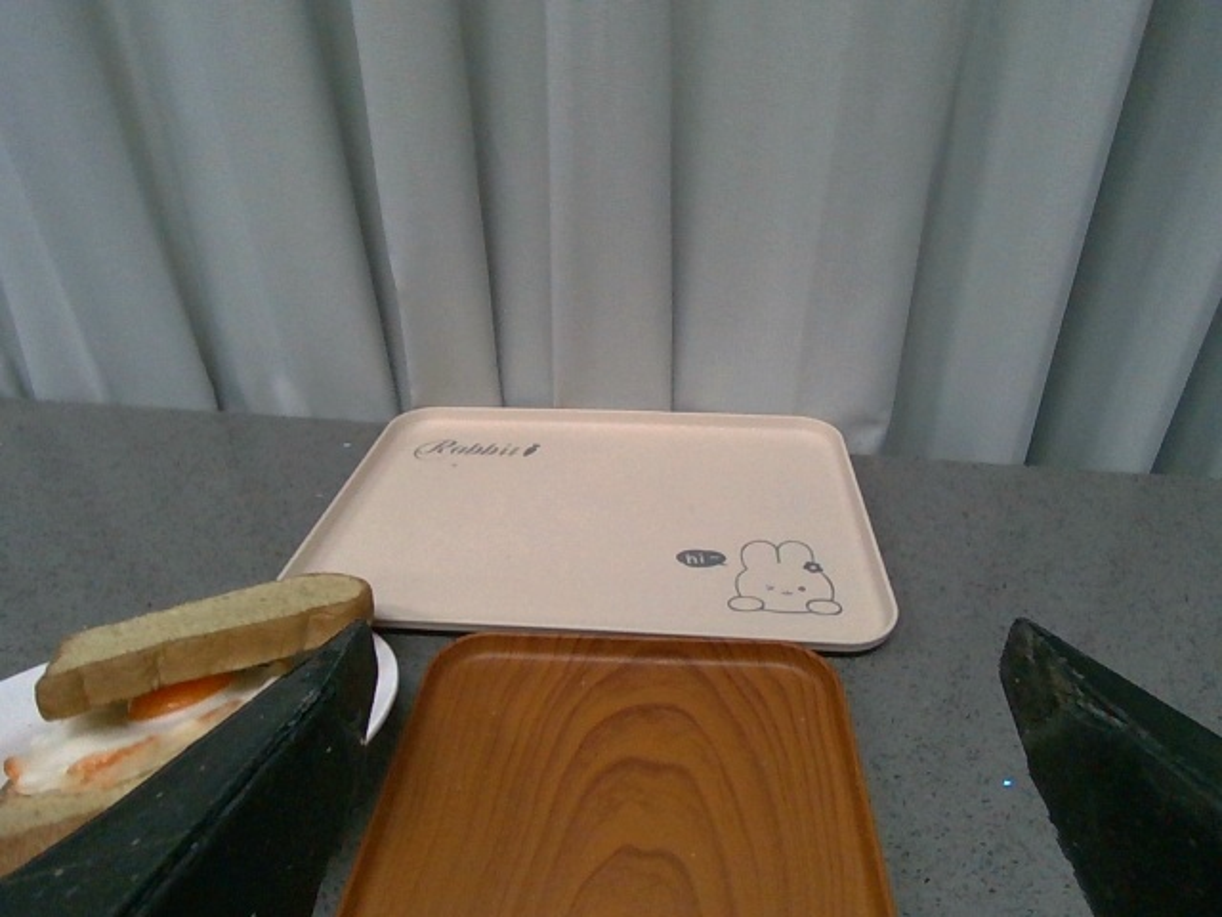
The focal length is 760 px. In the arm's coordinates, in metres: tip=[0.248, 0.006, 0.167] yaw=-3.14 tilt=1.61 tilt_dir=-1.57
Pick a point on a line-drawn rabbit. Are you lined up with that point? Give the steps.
Line-drawn rabbit: at (779, 577)
Spot straight below the gripper: below the picture
Error right in the picture ~ 0.090 m
Error up in the picture ~ 0.318 m
Picture right, in the arm's axes = (cos(yaw), sin(yaw)) = (cos(-3.14), sin(-3.14)) = (-1.000, -0.002)
Picture up, in the arm's axes = (-sin(yaw), cos(yaw)) = (0.002, -1.000)
Move = error right * picture right + error up * picture up = 0.090 * (-1.000, -0.002) + 0.318 * (0.002, -1.000) = (-0.089, -0.318) m
Goal = tip + move = (0.248, 0.006) + (-0.089, -0.318) = (0.159, -0.312) m
Length of the move = sqrt((-0.089)**2 + (-0.318)**2) = 0.330 m
Lined up (within 0.02 m)? 0.330 >= 0.02, so no
